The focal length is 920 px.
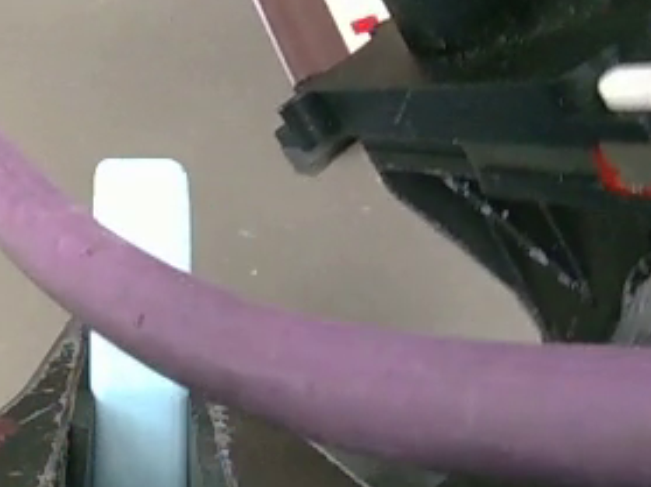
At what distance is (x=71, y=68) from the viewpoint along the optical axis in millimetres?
386

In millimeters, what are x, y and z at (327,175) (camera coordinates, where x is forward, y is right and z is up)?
(413, 0, 30)

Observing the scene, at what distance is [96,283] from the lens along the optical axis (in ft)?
0.241

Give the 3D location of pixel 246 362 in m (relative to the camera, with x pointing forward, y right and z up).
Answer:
(0.068, -0.006, -0.009)

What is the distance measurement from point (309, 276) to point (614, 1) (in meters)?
0.282

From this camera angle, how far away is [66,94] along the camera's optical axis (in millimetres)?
383

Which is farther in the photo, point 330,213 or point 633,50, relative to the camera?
point 330,213

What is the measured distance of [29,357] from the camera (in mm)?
358

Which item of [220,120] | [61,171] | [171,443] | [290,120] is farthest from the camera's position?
[220,120]

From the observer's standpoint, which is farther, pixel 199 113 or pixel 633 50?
pixel 199 113

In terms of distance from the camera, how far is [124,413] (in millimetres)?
108

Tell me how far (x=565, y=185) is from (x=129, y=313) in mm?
80

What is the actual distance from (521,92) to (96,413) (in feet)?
0.224

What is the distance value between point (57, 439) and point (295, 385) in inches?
1.46

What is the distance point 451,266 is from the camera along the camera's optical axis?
1.386 ft

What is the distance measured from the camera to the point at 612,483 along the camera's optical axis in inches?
2.29

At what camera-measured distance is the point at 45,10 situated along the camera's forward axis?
386 millimetres

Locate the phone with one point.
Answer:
(138, 217)
